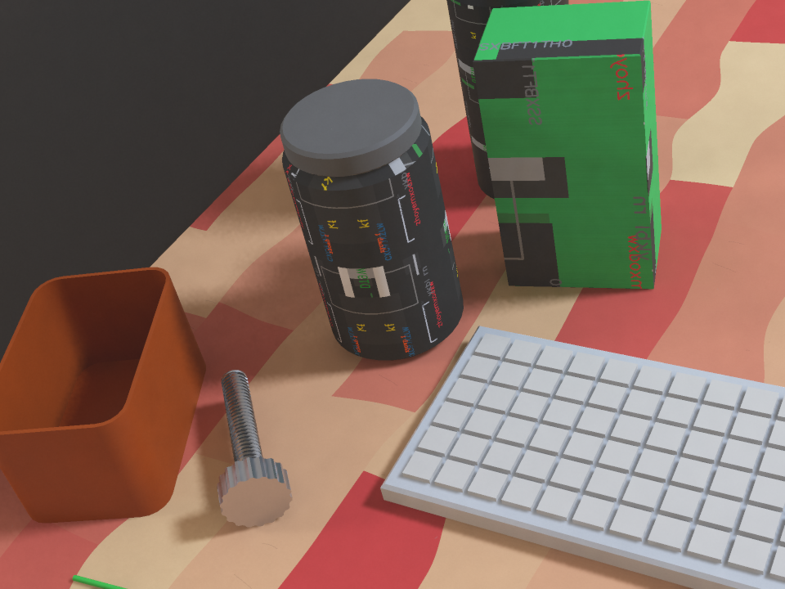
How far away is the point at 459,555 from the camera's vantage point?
0.590m

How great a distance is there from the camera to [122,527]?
646 mm

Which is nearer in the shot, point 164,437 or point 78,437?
point 78,437

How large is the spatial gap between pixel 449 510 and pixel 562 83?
23.5cm

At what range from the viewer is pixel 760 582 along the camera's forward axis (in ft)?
1.740

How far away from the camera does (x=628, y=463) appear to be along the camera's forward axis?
23.31 inches

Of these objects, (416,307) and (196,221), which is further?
(196,221)

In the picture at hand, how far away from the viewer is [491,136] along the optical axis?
663 mm

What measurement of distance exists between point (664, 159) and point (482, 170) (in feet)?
0.416

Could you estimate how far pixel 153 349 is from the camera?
2.131ft

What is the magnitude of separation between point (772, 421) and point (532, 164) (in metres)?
0.194

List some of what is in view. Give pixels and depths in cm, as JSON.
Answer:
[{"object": "jar", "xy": [373, 217], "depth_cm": 63.0}, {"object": "bolt", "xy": [250, 474], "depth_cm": 60.6}]

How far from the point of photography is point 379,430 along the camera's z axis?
0.665 metres

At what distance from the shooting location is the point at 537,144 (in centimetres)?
65.9

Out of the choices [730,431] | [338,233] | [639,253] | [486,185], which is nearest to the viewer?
[730,431]

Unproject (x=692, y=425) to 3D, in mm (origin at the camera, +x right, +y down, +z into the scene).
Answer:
(156, 68, 607)

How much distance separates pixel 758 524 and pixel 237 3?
98.9 cm

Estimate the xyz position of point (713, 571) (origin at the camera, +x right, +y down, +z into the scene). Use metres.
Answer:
(0.148, 0.128, 0.539)
